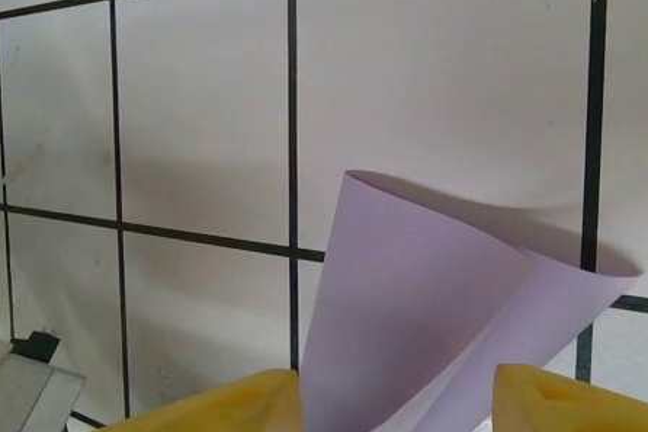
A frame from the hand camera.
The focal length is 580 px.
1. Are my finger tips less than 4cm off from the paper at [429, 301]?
No.
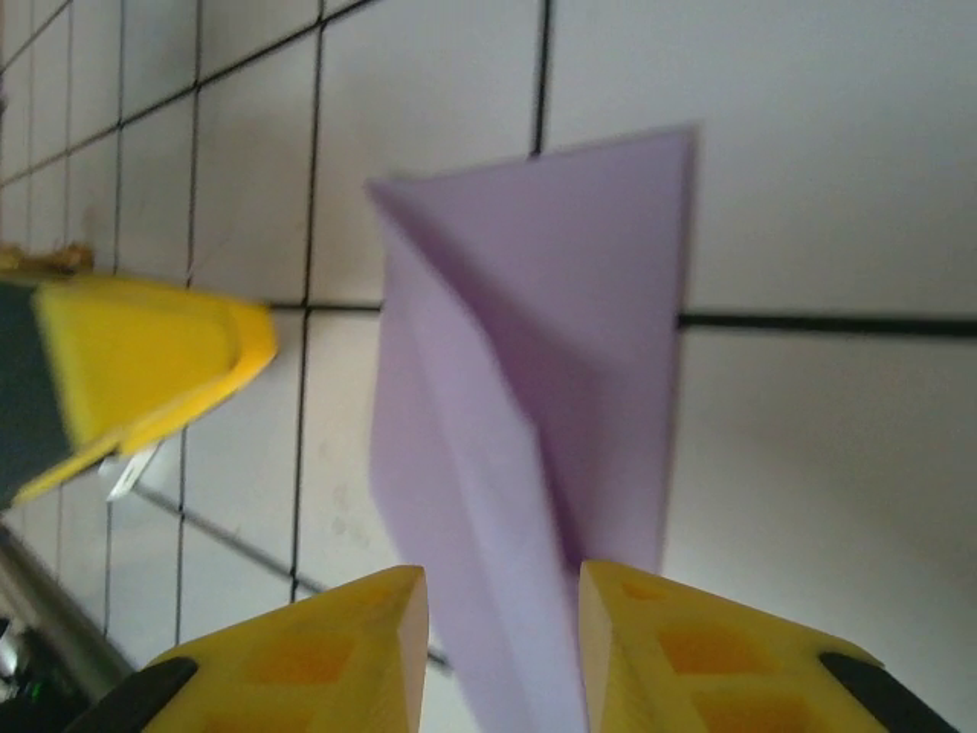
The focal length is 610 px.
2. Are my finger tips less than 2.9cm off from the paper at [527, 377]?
No.
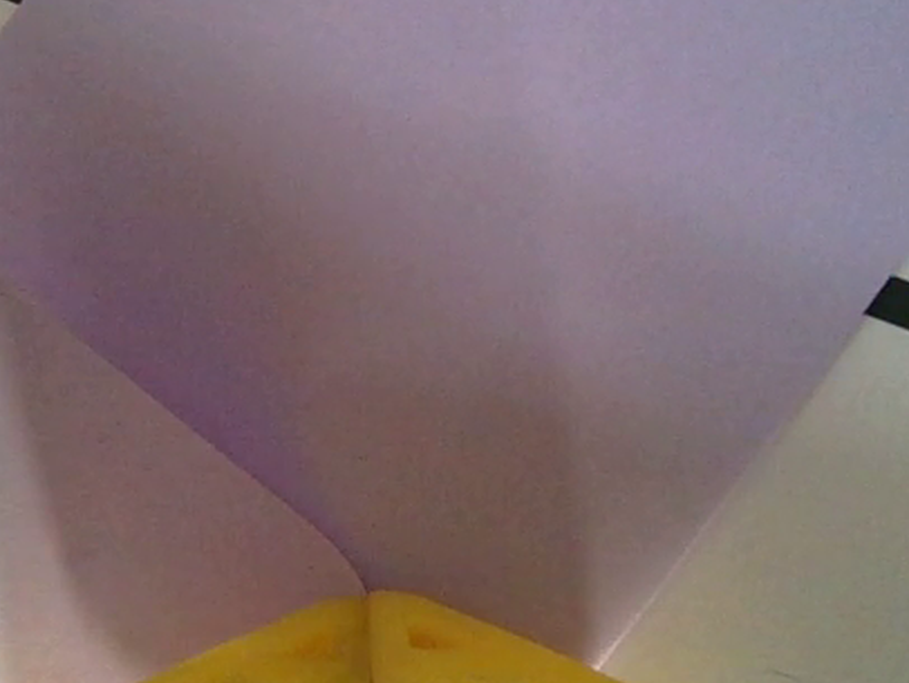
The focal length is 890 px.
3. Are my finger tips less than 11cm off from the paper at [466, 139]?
Yes.
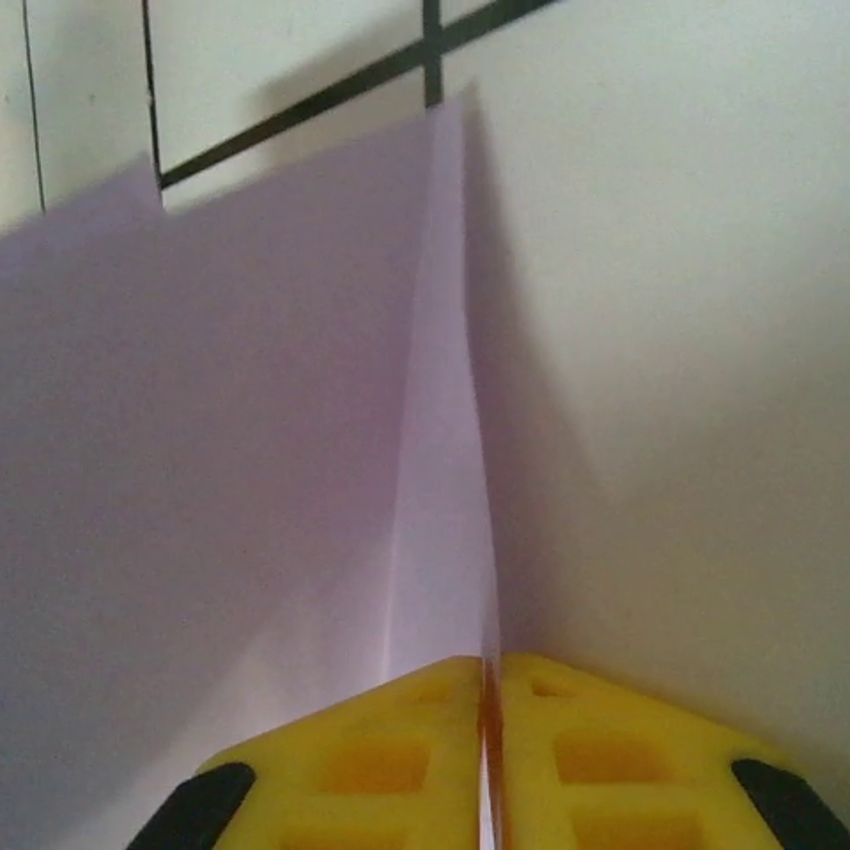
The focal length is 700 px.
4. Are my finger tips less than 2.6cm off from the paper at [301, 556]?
No.
